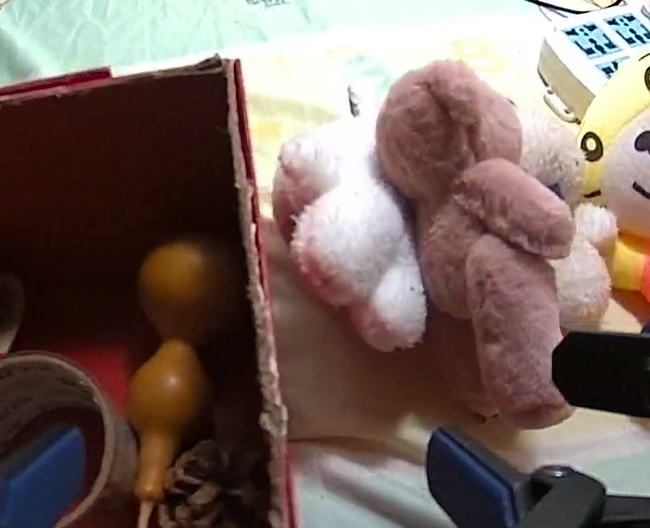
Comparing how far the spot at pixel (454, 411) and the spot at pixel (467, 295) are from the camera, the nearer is the spot at pixel (467, 295).
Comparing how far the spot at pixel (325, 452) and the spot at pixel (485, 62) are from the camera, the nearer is the spot at pixel (325, 452).
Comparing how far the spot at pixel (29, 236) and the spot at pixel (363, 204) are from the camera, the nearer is the spot at pixel (363, 204).
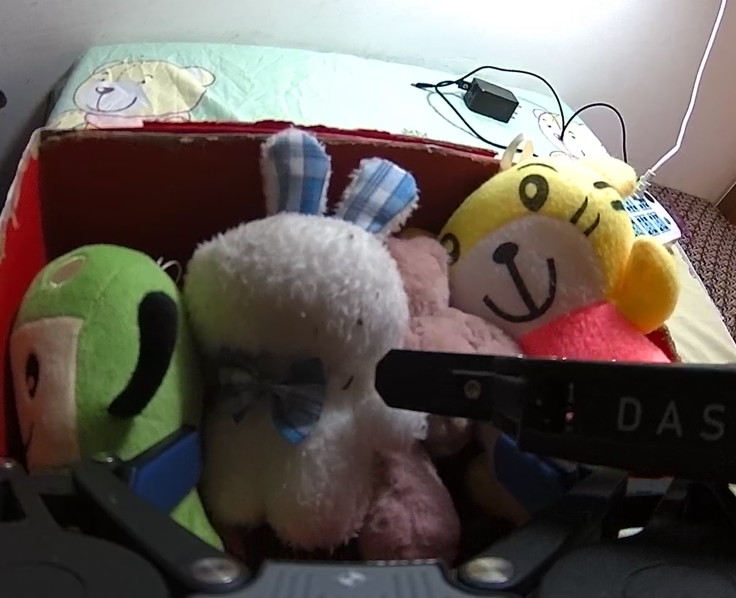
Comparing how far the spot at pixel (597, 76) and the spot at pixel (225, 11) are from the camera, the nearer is the spot at pixel (225, 11).
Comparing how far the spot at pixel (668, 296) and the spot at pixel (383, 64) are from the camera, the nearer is the spot at pixel (668, 296).
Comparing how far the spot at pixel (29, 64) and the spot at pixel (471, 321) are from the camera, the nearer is the spot at pixel (471, 321).
